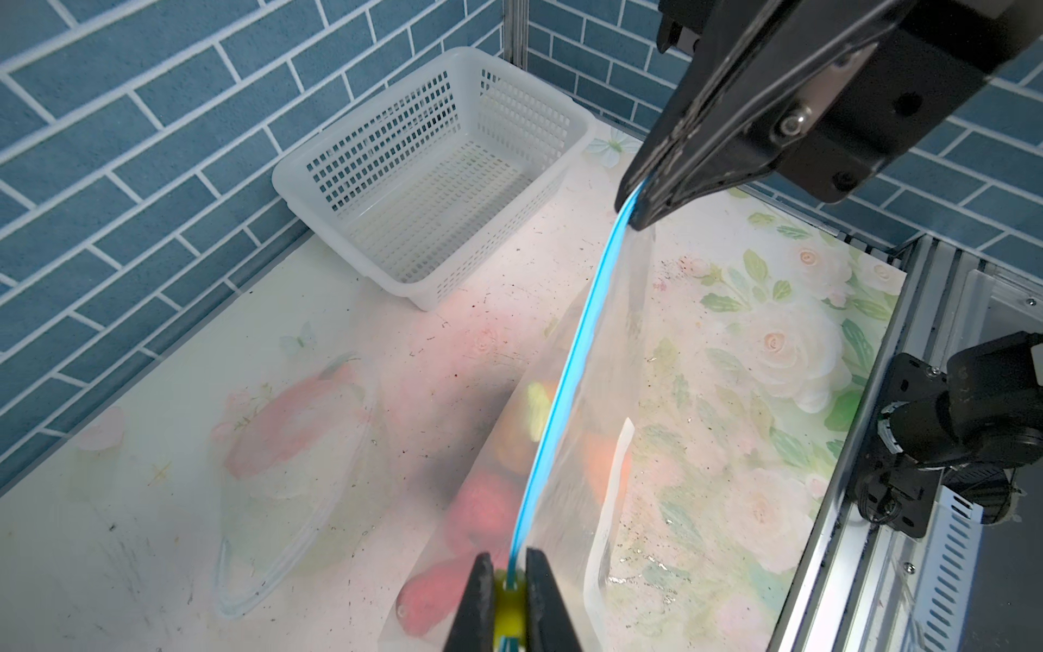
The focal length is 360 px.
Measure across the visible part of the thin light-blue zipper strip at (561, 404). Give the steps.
Physical size ≈ 10.2 cm
Opposite edges: (507, 573), (630, 195)
Apparent size = √((630 − 507)² + (573 − 195)²) = 398 px
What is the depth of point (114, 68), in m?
0.32
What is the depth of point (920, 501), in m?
0.38
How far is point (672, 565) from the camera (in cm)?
36.8
